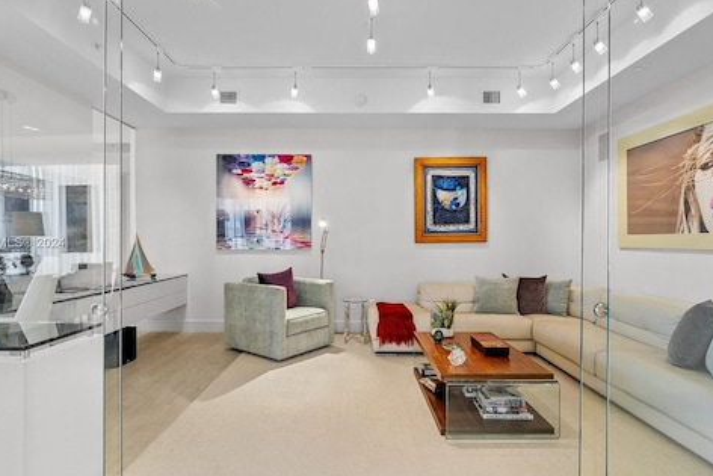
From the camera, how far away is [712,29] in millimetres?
2129

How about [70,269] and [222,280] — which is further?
[222,280]

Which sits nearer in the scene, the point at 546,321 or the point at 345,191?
the point at 546,321

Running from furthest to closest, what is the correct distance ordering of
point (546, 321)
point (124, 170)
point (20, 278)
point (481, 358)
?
point (124, 170), point (546, 321), point (481, 358), point (20, 278)

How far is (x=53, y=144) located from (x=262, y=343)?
2337 mm

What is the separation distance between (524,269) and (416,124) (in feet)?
7.28

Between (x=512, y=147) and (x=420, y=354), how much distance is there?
9.13 ft

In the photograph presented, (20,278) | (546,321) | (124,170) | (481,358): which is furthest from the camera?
(124,170)

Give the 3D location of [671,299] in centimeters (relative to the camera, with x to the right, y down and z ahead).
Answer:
(138, 27, 173)

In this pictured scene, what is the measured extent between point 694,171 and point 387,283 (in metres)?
3.52

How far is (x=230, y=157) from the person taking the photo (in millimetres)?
4850

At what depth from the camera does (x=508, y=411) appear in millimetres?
2500

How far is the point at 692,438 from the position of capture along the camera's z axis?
5.46ft

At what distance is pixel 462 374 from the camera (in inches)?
95.7

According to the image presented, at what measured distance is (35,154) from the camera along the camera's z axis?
2.71 m

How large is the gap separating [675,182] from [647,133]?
24 centimetres

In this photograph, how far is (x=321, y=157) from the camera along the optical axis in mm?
4882

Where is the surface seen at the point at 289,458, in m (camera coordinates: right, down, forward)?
(-0.36, 1.19, 2.10)

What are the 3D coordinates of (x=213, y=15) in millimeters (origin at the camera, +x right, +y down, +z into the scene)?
(-1120, -1736, 3110)

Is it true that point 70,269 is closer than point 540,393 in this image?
Yes

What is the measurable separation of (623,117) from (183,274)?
4.66 meters

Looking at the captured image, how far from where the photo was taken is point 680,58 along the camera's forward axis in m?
1.81

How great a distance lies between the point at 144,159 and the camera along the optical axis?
4876 mm
